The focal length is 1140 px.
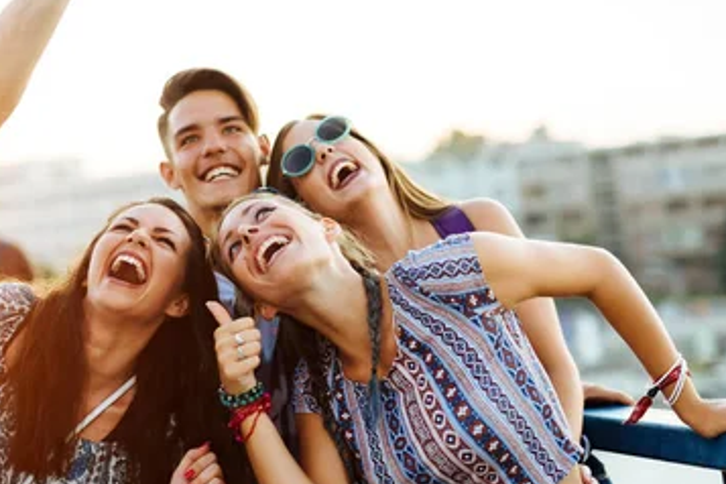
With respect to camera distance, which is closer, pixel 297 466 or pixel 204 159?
pixel 297 466

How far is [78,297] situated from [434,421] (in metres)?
0.86

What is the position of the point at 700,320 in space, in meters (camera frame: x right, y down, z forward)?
(22.06, 5.09, 76.55)

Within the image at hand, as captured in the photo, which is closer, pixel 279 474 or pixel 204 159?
pixel 279 474

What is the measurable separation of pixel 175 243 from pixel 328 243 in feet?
1.22

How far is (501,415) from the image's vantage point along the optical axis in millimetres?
2255

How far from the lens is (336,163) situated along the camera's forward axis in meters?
2.83

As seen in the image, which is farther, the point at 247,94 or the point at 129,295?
the point at 247,94

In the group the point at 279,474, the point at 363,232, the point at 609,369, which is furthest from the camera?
the point at 609,369

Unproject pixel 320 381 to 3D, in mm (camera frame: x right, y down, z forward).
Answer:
(-91, 294, 2436)

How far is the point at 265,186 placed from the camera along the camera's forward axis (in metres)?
3.15

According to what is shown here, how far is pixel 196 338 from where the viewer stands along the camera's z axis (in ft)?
8.53

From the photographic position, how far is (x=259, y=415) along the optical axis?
2.29 m

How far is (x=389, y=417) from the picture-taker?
7.67 ft

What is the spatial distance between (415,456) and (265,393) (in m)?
0.33

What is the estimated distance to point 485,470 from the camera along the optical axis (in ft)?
7.44

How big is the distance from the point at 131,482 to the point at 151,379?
255 millimetres

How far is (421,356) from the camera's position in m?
2.34

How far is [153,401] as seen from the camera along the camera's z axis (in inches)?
99.3

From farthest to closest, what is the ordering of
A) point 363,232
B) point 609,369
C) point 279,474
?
1. point 609,369
2. point 363,232
3. point 279,474

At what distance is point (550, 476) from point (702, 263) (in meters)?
81.0

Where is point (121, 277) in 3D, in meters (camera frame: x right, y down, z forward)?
(-0.53, 0.08, 2.50)

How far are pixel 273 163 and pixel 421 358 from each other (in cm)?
89
